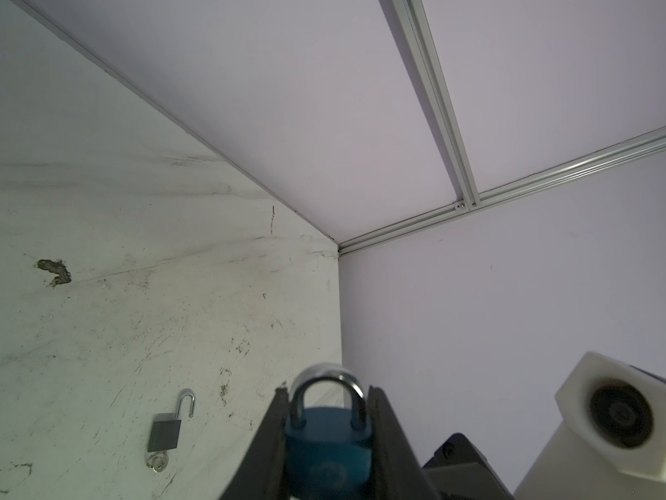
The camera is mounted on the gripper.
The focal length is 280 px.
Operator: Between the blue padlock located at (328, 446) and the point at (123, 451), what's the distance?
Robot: 14.3 in or so.
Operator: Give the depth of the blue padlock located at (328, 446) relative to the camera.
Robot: Estimated at 2.7 in.
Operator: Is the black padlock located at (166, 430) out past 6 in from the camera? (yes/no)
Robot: Yes
